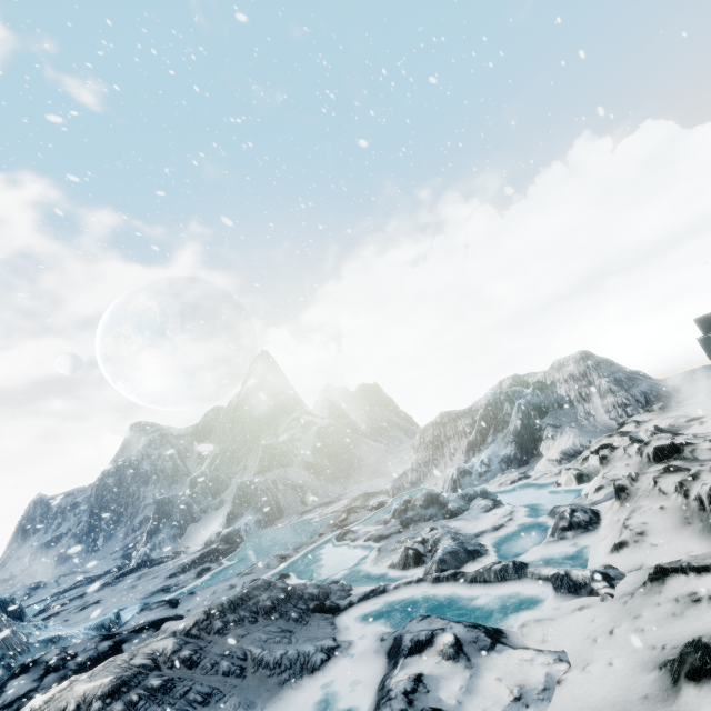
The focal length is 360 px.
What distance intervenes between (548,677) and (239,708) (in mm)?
5882

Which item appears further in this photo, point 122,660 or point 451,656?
point 122,660

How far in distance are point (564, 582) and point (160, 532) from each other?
175ft

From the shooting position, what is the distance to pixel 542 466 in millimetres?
19641

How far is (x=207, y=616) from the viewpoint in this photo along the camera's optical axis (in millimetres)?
9555

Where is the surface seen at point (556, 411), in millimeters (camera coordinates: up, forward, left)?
(-3778, 23938, -13502)

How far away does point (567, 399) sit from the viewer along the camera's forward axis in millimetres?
24000

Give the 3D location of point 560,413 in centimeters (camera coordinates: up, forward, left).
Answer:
(-386, 2355, -1358)

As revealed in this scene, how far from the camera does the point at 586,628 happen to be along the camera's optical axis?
5.79 m

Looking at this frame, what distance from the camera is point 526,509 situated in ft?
45.4

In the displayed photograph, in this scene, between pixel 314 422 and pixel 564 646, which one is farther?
pixel 314 422

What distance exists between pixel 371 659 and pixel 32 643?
16.9m

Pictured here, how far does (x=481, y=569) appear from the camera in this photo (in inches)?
368

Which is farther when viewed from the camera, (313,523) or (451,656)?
(313,523)

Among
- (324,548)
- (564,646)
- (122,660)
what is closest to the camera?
(564,646)

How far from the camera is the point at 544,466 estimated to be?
1952 centimetres

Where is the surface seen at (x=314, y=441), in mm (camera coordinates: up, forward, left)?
(-13335, 55062, 6281)

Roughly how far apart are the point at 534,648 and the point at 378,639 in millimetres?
3518

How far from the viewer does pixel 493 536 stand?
12078mm

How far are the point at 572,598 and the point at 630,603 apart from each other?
1.64 meters

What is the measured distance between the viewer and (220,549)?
30219 mm

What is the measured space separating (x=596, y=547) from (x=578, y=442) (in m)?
12.6

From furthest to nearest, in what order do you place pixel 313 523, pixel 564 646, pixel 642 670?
pixel 313 523
pixel 564 646
pixel 642 670
